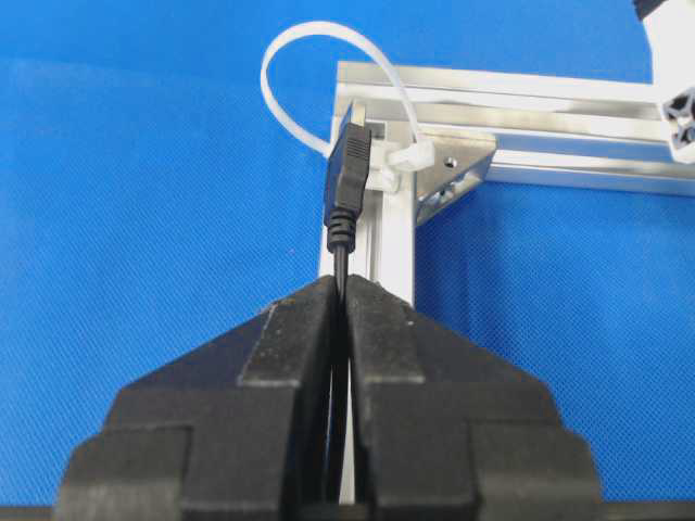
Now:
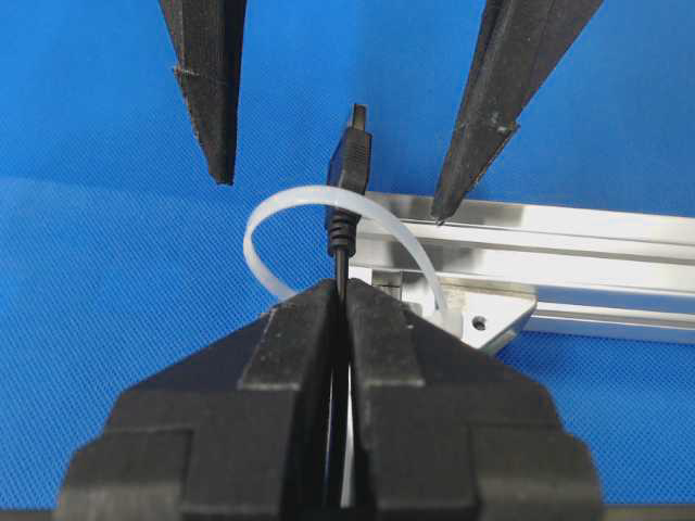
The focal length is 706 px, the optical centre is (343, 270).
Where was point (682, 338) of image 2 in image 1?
[621, 187]
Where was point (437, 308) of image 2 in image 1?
[414, 144]
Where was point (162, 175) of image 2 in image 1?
[183, 60]
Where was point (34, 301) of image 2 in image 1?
[77, 156]
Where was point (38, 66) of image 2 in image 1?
out of view
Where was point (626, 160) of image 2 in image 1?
[585, 54]
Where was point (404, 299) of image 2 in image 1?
[388, 142]
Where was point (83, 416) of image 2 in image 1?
[122, 243]
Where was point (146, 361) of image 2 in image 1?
[173, 203]
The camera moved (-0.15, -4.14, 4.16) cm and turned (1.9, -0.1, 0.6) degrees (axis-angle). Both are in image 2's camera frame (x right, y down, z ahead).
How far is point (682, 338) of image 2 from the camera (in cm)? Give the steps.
Same point in image 1: (621, 187)
Lens distortion: small
With the camera's turn undone = (621, 187) rotated by (-1.9, 0.1, -0.6) degrees = (621, 208)
Shift in y = 208 - 338 = -130 px
Pixels from centre = 208 - 270 = -62 px
Depth = (focal length * move down - pixels from centre * move ahead) / shift = (706 * (-4.14) - (-62) * 4.16) / (-130) = (-2922.84 - (-257.92)) / (-130) = -2664.92 / (-130) = 20.5 cm
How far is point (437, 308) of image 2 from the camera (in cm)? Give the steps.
Same point in image 1: (414, 144)
Lens distortion: small
With the camera's turn undone = (414, 144) rotated by (-1.9, 0.1, -0.6) degrees = (414, 167)
Shift in y = 167 - 308 = -141 px
Pixels from centre = 167 - 270 = -103 px
Depth = (focal length * move down - pixels from centre * move ahead) / shift = (706 * (-4.14) - (-103) * 4.16) / (-141) = (-2922.84 - (-428.48)) / (-141) = -2494.36 / (-141) = 17.7 cm
